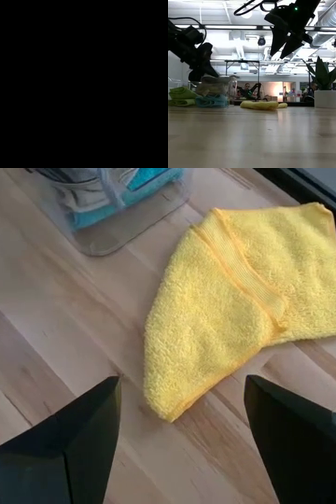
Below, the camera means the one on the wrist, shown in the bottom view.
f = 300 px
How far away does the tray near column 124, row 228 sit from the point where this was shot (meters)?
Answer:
That's 0.320 m.
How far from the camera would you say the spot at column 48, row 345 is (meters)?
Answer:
0.272 m, roughly.
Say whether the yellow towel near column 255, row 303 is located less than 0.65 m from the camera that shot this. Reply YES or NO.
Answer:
YES
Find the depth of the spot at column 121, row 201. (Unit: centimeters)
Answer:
I'd estimate 31.7 cm.
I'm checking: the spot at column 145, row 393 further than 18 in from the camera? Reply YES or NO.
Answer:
NO
